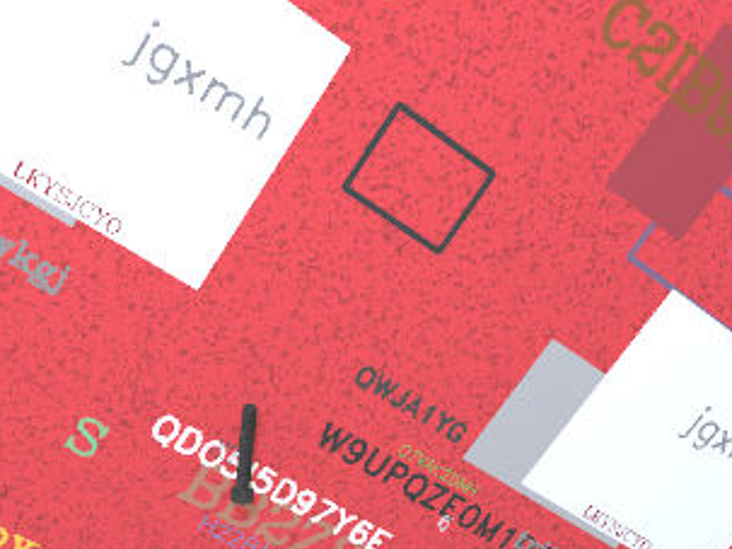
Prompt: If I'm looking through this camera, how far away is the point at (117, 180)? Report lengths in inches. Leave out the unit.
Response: 6.5

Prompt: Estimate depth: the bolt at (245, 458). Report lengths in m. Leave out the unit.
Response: 0.183

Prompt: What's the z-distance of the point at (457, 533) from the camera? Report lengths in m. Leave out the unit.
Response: 0.209

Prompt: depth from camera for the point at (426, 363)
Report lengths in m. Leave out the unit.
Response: 0.194

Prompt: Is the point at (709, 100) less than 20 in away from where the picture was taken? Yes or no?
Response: yes

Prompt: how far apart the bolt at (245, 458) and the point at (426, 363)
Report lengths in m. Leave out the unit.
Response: 0.053

